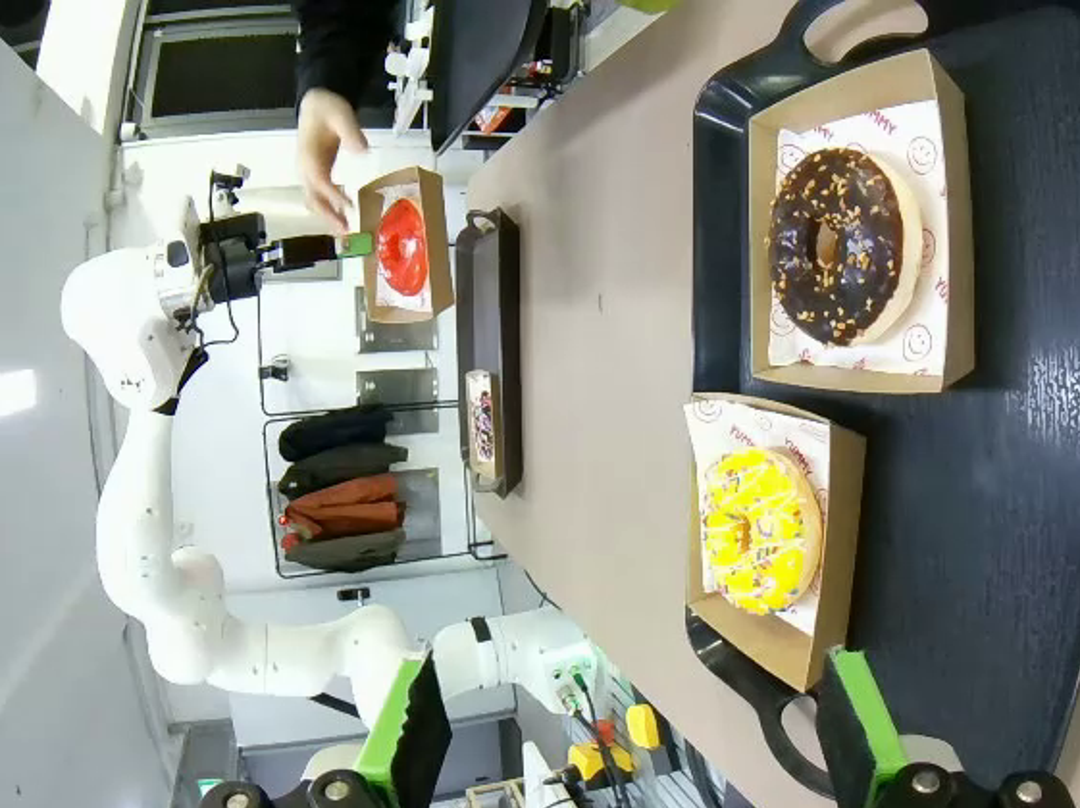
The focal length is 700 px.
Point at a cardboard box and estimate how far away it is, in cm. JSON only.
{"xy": [907, 77], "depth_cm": 26.1}
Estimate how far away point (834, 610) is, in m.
0.35
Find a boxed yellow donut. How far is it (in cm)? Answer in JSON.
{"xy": [778, 470], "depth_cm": 36.5}
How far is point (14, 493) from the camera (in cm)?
210.3
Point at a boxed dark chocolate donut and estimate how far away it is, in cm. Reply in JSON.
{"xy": [859, 235], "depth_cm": 27.8}
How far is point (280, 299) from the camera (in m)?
3.70
